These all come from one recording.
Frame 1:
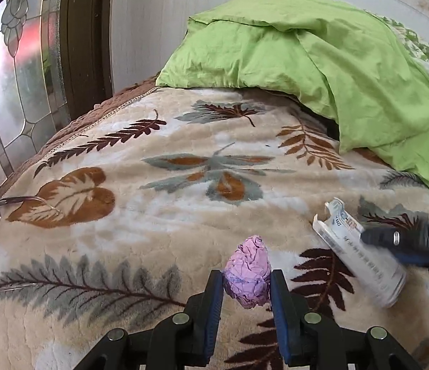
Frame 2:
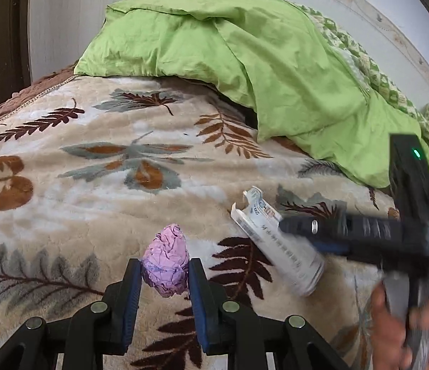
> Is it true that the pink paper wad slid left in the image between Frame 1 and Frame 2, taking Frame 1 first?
Yes.
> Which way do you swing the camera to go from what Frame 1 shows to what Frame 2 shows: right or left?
Right.
